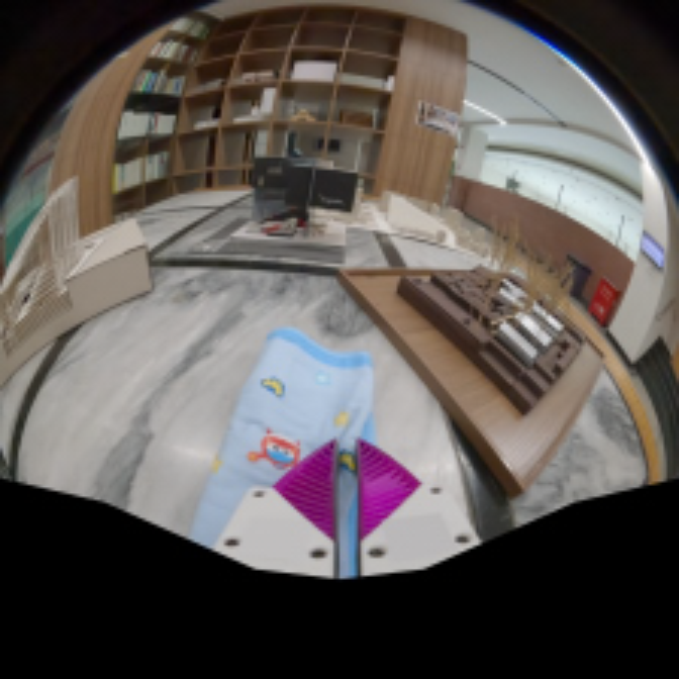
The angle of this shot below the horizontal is 38 deg.
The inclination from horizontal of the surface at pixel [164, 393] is 0 deg.
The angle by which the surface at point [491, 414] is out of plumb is 90 deg.
